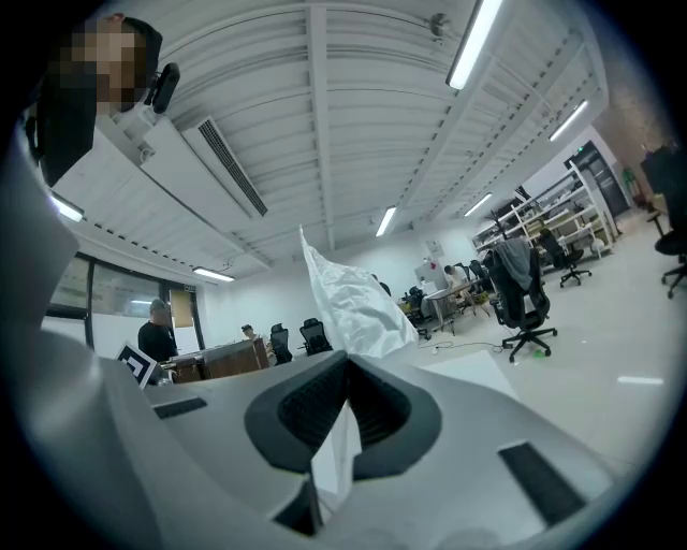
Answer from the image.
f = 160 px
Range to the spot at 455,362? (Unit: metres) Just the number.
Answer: 0.545
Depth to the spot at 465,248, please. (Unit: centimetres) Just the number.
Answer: 425.3
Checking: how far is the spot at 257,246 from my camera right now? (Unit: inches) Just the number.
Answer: 125.9
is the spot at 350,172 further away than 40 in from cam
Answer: yep
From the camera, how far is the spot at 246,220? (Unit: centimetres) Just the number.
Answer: 193.0
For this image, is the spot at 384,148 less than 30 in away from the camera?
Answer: nope
